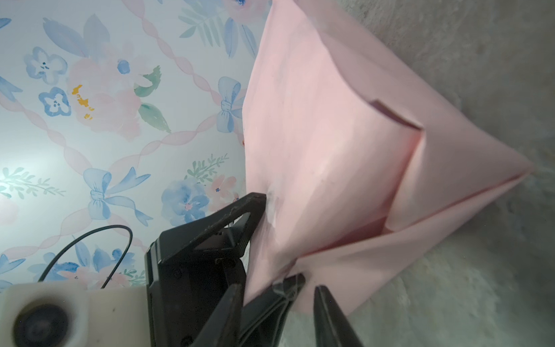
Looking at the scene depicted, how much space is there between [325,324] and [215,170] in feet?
2.101

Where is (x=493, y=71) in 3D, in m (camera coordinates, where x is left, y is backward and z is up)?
(-0.099, -0.103, 0.044)

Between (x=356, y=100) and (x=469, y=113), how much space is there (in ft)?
0.296

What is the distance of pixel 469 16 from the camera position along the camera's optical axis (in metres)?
0.116

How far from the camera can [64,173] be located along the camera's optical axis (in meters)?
0.565

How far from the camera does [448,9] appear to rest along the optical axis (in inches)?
5.00

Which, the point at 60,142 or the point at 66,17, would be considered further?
the point at 60,142

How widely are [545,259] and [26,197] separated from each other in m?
0.866

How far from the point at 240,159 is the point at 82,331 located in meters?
0.596

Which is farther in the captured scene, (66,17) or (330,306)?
(66,17)

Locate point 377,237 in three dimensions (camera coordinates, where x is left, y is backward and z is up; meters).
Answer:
(-0.040, -0.091, -0.024)

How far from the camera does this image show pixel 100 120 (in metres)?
0.554

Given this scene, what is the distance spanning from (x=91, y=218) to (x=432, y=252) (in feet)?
2.552

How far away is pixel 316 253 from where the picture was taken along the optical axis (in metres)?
0.094

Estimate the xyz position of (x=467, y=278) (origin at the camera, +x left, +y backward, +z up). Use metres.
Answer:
(-0.085, -0.102, -0.044)

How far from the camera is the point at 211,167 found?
0.671 meters

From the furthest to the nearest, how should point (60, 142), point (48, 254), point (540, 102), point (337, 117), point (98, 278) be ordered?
point (98, 278), point (48, 254), point (60, 142), point (540, 102), point (337, 117)

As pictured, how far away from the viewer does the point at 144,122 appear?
0.584 metres

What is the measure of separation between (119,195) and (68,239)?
0.182 meters

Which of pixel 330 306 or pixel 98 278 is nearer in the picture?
pixel 330 306

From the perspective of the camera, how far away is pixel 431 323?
11.4cm

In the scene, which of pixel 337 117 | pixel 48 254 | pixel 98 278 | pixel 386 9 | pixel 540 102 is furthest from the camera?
pixel 98 278

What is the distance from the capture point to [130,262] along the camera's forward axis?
692 millimetres
